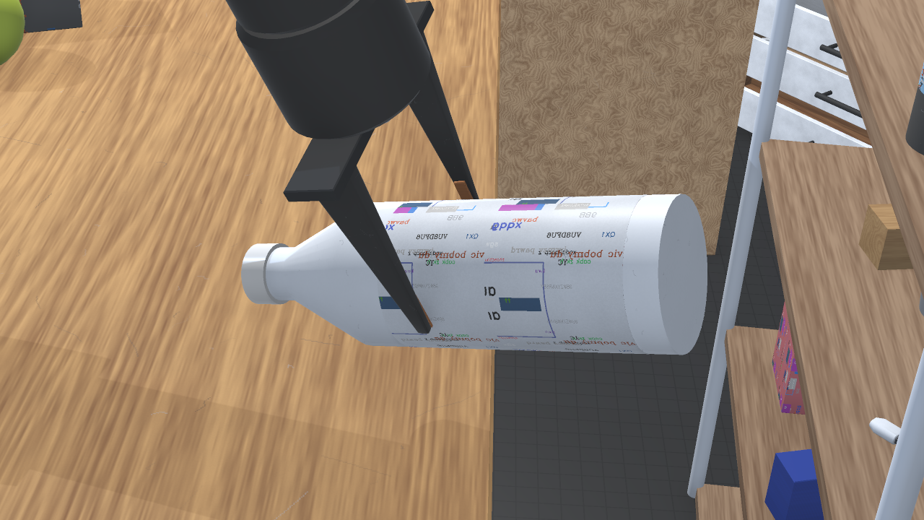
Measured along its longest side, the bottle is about 8.8 inches.
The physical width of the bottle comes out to 2.6 inches.
